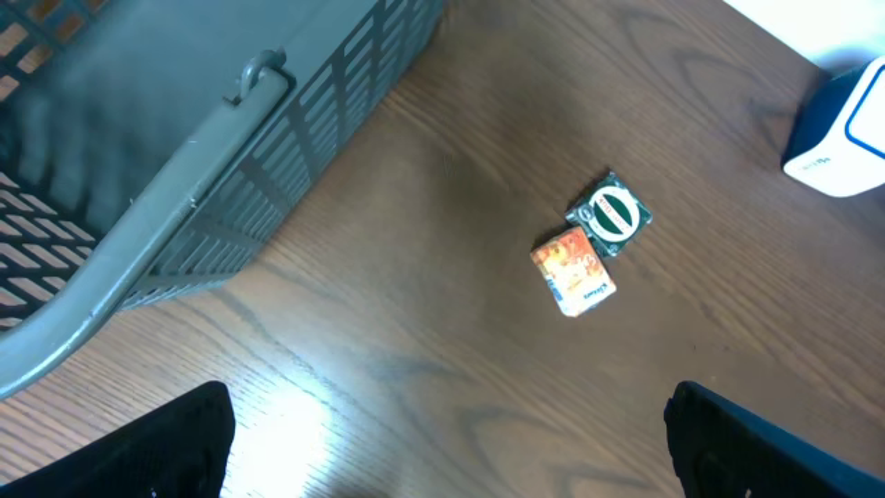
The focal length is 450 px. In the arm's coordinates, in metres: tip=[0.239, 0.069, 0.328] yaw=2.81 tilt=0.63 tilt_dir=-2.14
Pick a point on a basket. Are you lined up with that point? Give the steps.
Basket: pixel (148, 199)
Going straight down, the gripper lands at: (381, 336)
Error right in the picture ≈ -0.096 m
Error up in the picture ≈ 0.060 m
Picture right, in the arm's axes = (cos(yaw), sin(yaw)) = (cos(2.81), sin(2.81)) = (-0.946, 0.326)
Picture up, in the arm's axes = (-sin(yaw), cos(yaw)) = (-0.326, -0.946)
Move = error right * picture right + error up * picture up = -0.096 * (-0.946, 0.326) + 0.060 * (-0.326, -0.946) = (0.071, -0.088) m
New position = tip + move = (0.239, 0.069) + (0.071, -0.088) = (0.310, -0.019) m
Distance to move = sqrt(0.071^2 + (-0.088)^2) = 0.113 m
Lined up (within 0.02 m)? 0.113 >= 0.02, so no
